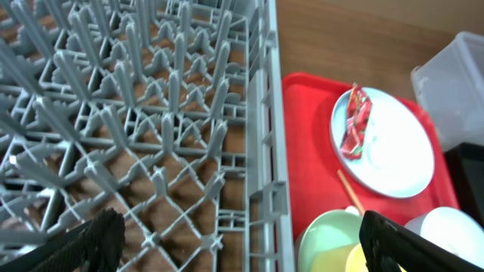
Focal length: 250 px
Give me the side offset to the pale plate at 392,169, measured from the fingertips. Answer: 234 mm to the right.
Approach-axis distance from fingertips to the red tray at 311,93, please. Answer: Close to 326 mm.
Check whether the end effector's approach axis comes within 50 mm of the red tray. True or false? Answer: false
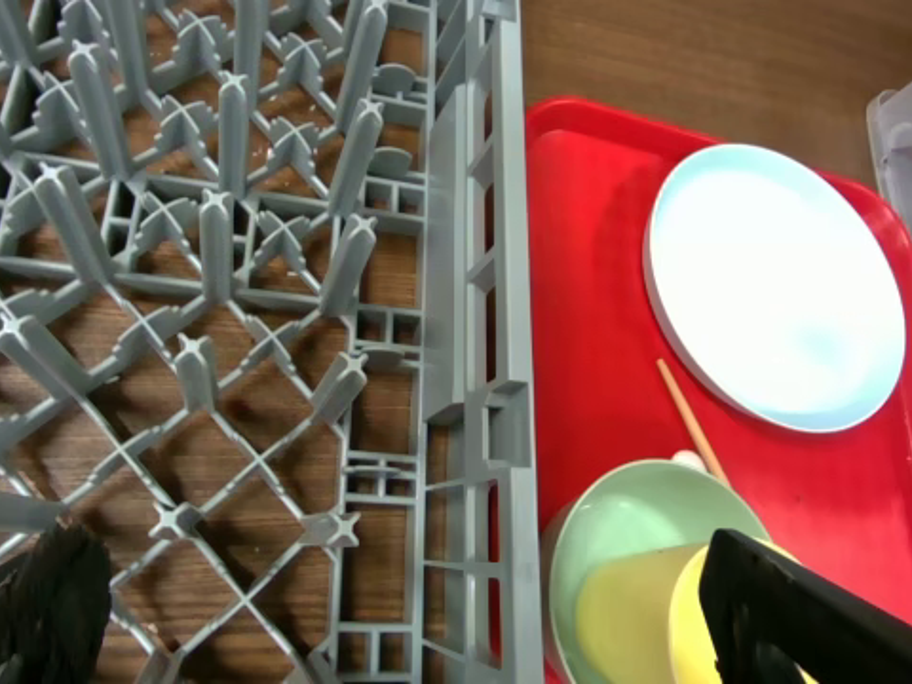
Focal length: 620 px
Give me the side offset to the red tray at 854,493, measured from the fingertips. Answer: 264 mm to the right.
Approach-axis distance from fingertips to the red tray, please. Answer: Close to 213 mm.
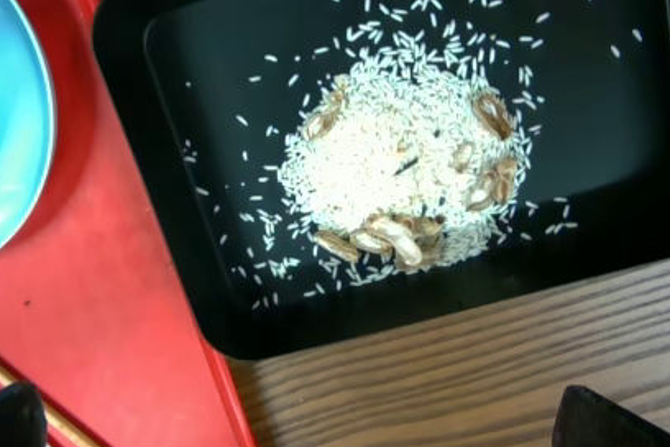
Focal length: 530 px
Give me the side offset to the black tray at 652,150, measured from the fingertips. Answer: 178 mm to the right.
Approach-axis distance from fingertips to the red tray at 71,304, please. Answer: Close to 186 mm.
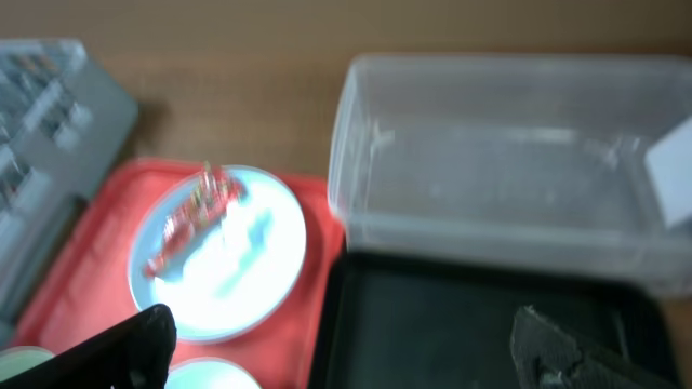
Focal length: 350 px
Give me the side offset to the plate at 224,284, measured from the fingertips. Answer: 121 mm to the left.
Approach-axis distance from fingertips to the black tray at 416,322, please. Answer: Close to 173 mm.
